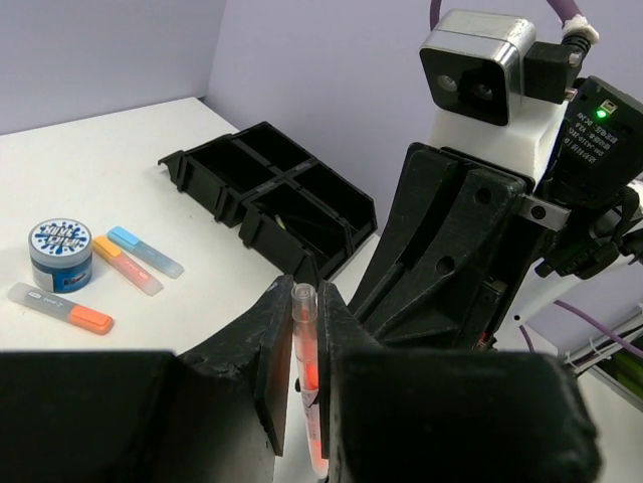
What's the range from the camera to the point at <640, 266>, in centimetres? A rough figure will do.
About 66 centimetres.
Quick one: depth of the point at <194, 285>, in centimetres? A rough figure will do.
It's about 57 centimetres away.
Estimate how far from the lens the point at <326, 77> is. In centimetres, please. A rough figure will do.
Somewhere near 79 centimetres.
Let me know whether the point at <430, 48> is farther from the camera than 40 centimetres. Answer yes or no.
No.
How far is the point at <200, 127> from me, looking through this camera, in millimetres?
Around 850 millimetres.
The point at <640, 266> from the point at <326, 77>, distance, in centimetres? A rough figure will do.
Approximately 66 centimetres.
